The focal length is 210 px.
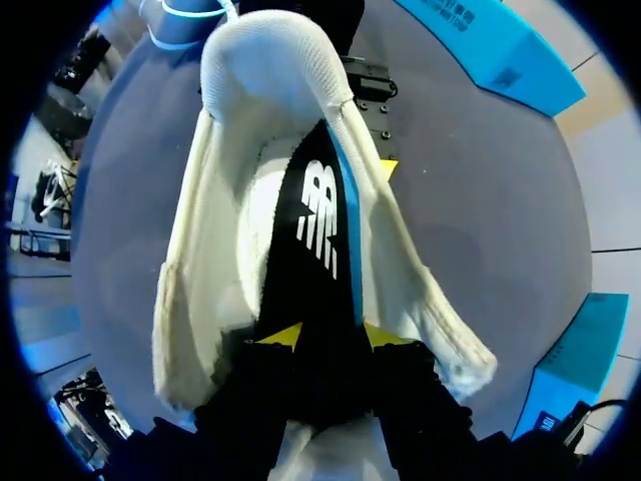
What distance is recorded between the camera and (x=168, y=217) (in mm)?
138

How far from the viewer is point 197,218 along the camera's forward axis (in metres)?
0.07

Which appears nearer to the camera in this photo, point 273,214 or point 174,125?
point 273,214

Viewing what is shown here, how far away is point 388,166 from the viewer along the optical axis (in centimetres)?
11.3

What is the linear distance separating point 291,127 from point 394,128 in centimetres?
10.0

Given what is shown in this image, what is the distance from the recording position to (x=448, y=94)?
0.17 metres

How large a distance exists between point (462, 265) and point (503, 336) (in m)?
0.11

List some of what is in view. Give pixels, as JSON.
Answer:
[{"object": "black insole", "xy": [318, 214]}]

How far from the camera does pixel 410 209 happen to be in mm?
155

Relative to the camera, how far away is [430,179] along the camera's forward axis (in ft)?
0.52

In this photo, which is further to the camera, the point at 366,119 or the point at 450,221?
the point at 450,221

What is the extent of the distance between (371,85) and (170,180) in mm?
179

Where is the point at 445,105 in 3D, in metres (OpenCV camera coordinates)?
(0.119, -0.151, 0.166)

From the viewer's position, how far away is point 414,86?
0.541ft

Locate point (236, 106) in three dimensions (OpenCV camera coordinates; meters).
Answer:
(-0.038, -0.054, 0.062)

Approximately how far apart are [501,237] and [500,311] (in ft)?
0.24

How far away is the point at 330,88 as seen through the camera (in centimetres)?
5.2

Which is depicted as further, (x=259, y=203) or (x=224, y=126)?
(x=259, y=203)
